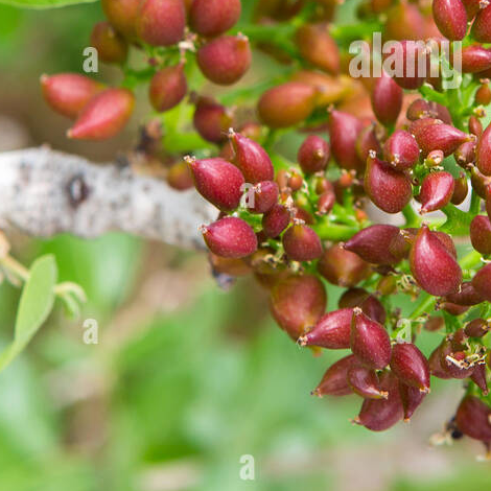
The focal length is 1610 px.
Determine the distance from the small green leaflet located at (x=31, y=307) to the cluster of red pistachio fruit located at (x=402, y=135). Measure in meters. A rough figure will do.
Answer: 0.06 meters
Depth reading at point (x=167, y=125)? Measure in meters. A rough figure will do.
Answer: 0.28 meters
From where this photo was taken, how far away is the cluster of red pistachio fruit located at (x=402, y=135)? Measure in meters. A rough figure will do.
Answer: 0.24 meters
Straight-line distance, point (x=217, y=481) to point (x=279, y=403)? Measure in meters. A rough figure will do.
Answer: 0.03 meters
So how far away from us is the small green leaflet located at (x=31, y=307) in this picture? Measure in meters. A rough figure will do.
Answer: 0.25 meters
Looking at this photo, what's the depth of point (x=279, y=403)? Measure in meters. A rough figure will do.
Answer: 0.51 meters
